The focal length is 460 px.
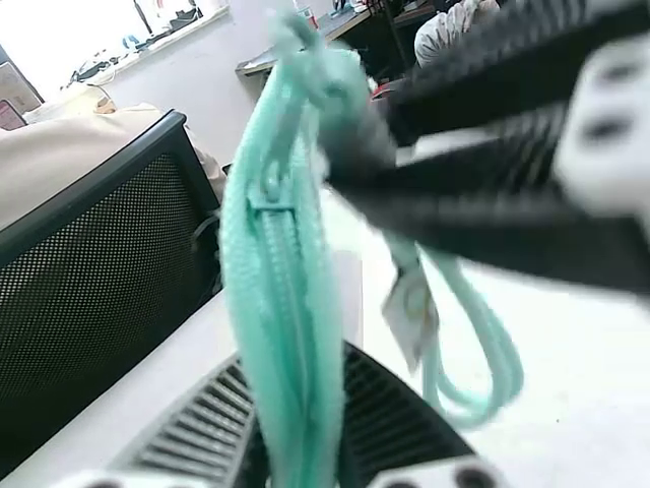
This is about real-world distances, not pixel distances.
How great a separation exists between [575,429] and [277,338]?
19.2cm

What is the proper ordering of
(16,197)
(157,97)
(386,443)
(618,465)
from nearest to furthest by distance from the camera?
(386,443)
(618,465)
(16,197)
(157,97)

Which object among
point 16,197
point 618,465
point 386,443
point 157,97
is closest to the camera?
point 386,443

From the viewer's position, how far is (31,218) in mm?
416

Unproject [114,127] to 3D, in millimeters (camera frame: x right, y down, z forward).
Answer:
(-239, -135, 523)

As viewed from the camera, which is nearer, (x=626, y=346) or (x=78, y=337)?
(x=626, y=346)

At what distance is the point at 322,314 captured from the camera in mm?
92

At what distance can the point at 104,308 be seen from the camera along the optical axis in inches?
18.99

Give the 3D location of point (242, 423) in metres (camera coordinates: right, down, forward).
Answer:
(-0.016, 0.035, 0.091)

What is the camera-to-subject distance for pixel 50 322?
451 millimetres

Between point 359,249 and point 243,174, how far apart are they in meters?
0.33

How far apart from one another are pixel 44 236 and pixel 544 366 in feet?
1.37

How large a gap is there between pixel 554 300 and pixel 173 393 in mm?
310

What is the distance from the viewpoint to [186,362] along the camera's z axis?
0.42m

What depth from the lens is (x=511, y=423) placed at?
9.19 inches

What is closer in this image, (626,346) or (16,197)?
(626,346)

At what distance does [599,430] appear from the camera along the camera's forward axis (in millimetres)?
210

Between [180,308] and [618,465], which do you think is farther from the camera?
[180,308]

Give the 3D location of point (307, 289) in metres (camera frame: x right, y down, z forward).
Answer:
(-0.003, 0.008, 0.091)

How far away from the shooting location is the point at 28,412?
480mm

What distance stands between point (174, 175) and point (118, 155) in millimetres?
66

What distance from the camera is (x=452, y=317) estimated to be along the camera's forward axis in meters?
0.30

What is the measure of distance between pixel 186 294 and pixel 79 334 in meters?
0.12
